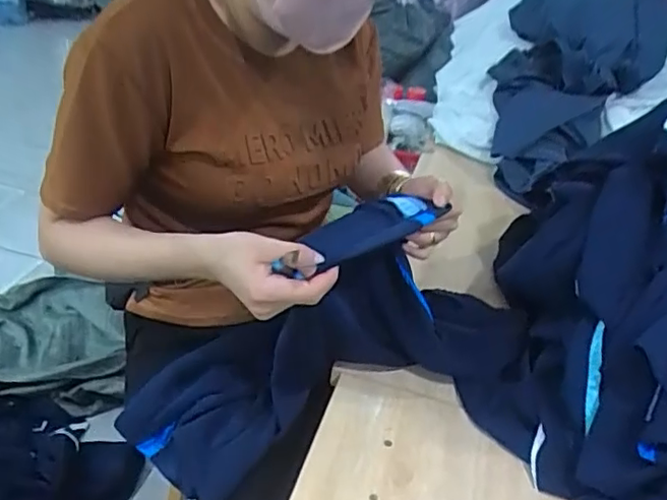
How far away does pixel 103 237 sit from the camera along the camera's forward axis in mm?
591

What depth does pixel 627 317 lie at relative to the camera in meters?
0.578

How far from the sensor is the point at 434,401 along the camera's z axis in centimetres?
67.2

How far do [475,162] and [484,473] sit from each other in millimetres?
690

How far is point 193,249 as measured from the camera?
21.25 inches

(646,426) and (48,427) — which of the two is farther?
(48,427)

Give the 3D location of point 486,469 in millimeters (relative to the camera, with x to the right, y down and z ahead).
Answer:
(150, 215, 608)

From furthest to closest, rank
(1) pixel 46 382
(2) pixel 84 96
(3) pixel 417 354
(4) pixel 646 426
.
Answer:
(1) pixel 46 382
(3) pixel 417 354
(2) pixel 84 96
(4) pixel 646 426

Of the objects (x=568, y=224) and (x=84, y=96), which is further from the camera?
(x=568, y=224)

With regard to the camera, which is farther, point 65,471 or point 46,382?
point 46,382

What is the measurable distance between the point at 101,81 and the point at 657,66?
3.363 ft

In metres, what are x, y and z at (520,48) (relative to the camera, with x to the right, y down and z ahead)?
(0.371, -0.402, 1.222)

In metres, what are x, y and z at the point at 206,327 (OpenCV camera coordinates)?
(-0.159, 0.097, 0.755)

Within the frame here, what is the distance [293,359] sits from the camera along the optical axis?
0.678 m

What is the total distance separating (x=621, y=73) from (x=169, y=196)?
2.983 feet

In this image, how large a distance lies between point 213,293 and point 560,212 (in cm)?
42.6

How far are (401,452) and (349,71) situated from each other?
0.427m

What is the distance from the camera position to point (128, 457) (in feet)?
4.540

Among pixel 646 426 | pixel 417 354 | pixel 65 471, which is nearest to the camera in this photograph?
pixel 646 426

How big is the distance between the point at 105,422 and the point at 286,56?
1.174m

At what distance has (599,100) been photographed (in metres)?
1.158

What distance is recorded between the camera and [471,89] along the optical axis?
1.248 m

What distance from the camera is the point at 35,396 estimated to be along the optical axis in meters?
1.457
